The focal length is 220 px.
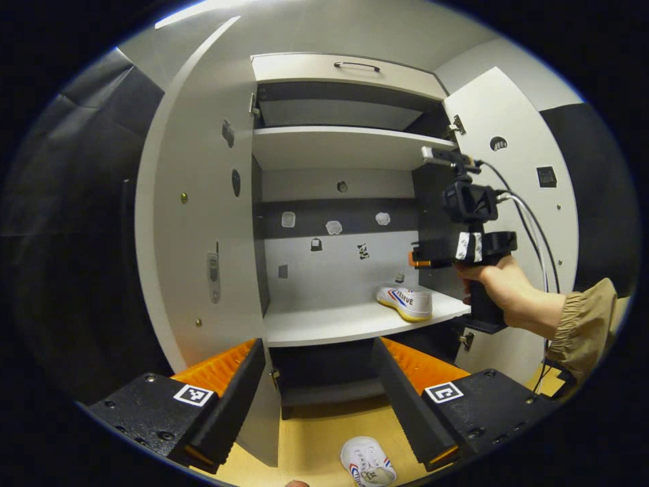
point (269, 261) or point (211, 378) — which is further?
point (269, 261)

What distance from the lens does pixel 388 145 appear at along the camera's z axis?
469 mm

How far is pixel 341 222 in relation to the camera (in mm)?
657

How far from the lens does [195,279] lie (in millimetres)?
138

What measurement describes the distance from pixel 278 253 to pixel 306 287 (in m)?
0.15

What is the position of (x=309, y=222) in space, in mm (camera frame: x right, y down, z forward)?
(-43, -70, 645)

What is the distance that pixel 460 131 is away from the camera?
394 millimetres

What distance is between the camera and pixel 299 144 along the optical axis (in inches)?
17.79

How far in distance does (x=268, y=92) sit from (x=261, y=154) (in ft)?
0.63

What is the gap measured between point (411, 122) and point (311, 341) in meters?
0.78

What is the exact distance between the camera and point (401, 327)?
41.9 cm

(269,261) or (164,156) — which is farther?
(269,261)

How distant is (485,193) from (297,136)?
37.7 centimetres

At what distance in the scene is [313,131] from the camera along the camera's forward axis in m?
0.39

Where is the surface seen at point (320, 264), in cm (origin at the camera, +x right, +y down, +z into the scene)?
(-1.3, 7.3, 65.1)

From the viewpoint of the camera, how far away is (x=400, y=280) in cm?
68.5

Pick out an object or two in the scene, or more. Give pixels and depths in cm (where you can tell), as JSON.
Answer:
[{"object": "shoe cabinet", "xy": [337, 148], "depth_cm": 49.0}, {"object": "handle", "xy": [357, 66]}]

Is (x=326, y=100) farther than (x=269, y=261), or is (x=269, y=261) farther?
(x=269, y=261)
